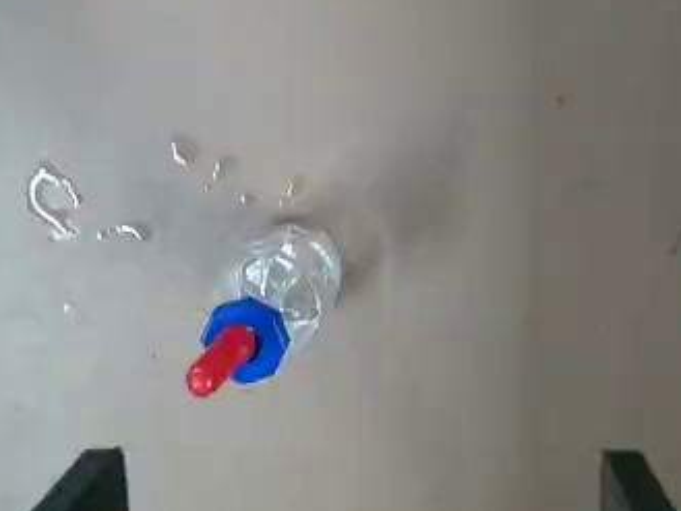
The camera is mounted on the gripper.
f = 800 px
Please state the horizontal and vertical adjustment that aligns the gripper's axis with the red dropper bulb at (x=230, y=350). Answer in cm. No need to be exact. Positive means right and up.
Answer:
-7, -3
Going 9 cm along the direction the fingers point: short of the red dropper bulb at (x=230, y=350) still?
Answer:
yep
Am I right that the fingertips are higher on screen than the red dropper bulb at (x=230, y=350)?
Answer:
nope
